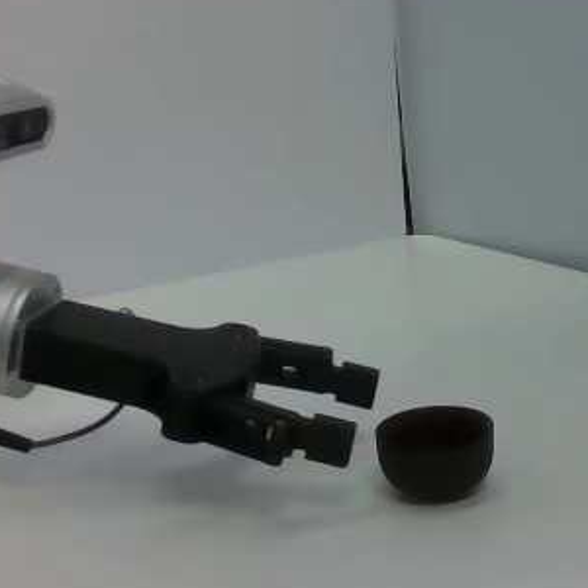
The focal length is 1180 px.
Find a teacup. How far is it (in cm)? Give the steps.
Pixel: (440, 451)
Edge pixels: (379, 455), (492, 455)
Size in pixels = 492 - 379 = 113 px
Real size ≈ 4.8 cm
Depth = focal length * real size / size in pixels = 1180 * 4.8 / 113 = 50.1 cm
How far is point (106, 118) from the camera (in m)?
0.88
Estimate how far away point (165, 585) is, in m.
0.45
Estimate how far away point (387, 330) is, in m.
0.76
